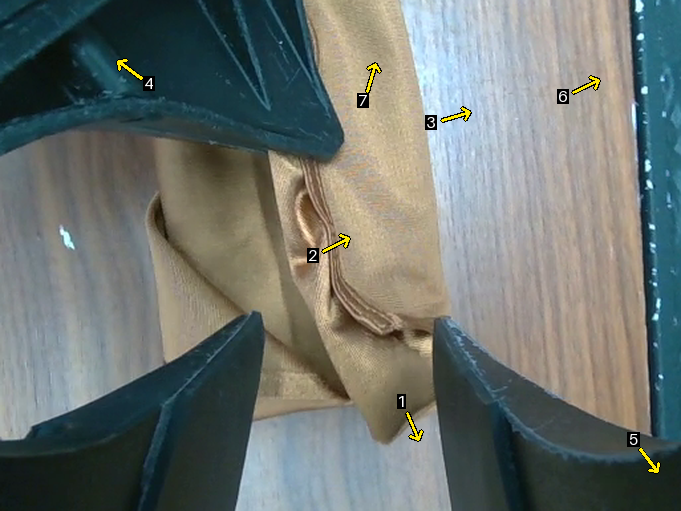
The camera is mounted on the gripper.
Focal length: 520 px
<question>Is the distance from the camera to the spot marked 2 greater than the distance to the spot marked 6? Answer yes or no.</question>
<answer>no</answer>
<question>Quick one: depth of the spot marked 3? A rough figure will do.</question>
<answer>8 inches</answer>
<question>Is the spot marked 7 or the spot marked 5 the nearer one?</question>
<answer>the spot marked 5</answer>
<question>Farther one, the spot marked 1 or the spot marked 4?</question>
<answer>the spot marked 1</answer>
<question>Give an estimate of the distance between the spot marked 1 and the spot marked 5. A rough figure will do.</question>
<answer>7 inches</answer>
